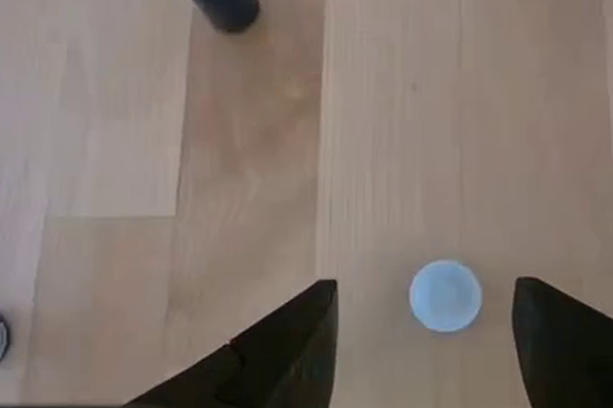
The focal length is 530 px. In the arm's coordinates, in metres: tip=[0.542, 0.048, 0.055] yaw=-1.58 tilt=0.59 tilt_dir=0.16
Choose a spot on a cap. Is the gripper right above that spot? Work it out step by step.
Cap: pixel (446, 295)
Where the gripper would land: (434, 305)
Offset right in the picture ≈ 0.002 m
Offset up in the picture ≈ 0.003 m
Picture right, in the arm's axes = (cos(yaw), sin(yaw)) = (cos(-1.58), sin(-1.58)) = (-0.009, -1.000)
Picture up, in the arm's axes = (-sin(yaw), cos(yaw)) = (1.000, -0.009)
Move = offset right × picture right + offset up × picture up = 0.002 × (-0.009, -1.000) + 0.003 × (1.000, -0.009) = (0.003, -0.002) m
Target = tip + move = (0.542, 0.048) + (0.003, -0.002) = (0.545, 0.046) m
Length of the move = √(0.003² + (-0.002)²) = 0.004 m
Lined up (within 0.02 m)? 0.004 < 0.02, so yes
